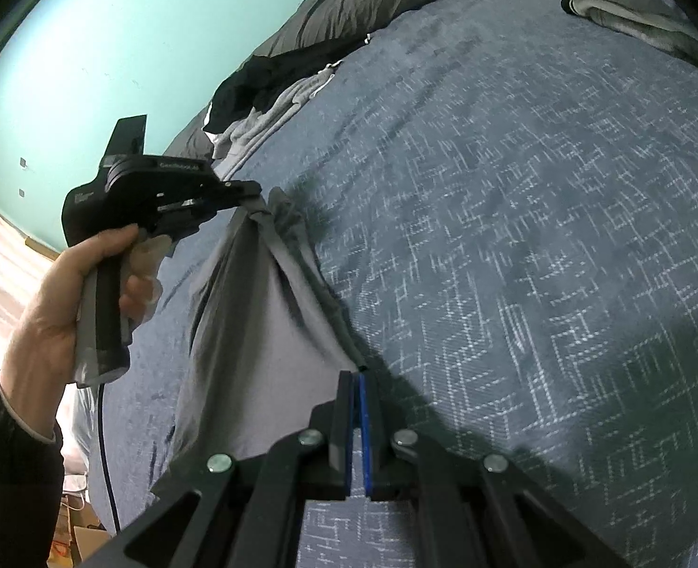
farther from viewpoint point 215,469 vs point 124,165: point 124,165
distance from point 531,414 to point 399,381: 6 centimeters
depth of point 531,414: 8 centimeters
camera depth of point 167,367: 34 centimeters
